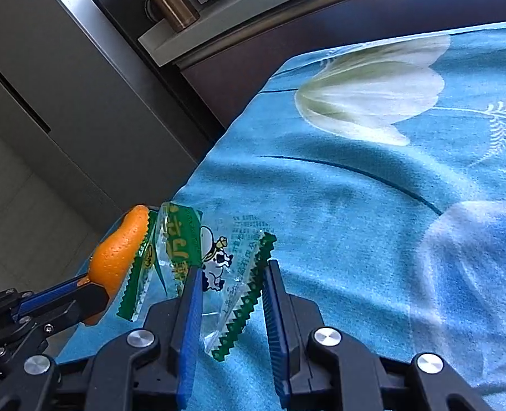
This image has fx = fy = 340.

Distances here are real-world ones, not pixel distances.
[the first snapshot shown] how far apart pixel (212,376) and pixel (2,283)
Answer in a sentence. The vector from pixel (212,376) to pixel (2,283) has a length of 140.6 centimeters.
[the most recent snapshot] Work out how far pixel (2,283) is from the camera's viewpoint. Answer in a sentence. The z-distance from the camera to pixel (2,283) is 111.7 centimeters.
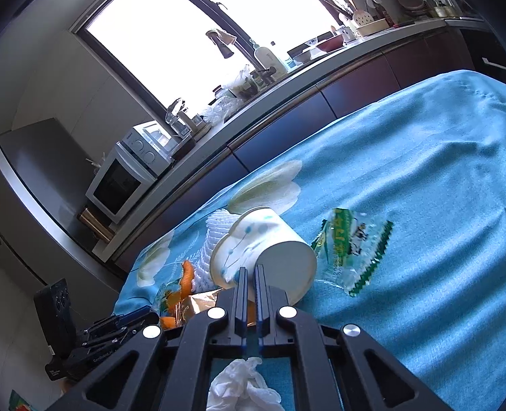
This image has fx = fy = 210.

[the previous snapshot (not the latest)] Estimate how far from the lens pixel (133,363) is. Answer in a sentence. The depth at pixel (133,363) is 7.0 centimeters.
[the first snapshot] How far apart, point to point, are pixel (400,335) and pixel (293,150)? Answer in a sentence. From pixel (400,335) to pixel (293,150) it is 17.5 centimeters.
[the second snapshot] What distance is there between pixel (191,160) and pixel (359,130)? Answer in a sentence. From pixel (191,160) to pixel (359,130) it is 49.4 centimeters.
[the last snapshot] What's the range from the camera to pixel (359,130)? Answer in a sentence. The z-distance from the camera to pixel (359,130) is 23.4 centimeters.
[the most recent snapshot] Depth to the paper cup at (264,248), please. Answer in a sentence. Relative to the camera, the paper cup at (264,248) sits at a depth of 12.0 centimeters.
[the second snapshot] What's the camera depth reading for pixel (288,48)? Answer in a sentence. From where the picture was taken, pixel (288,48) is about 96.4 centimeters away.
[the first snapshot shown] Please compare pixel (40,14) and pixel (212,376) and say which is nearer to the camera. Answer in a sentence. Out of pixel (40,14) and pixel (212,376), closest to the camera is pixel (212,376).
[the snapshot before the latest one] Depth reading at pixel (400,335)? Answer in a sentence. Pixel (400,335) is at a depth of 13.6 centimeters.
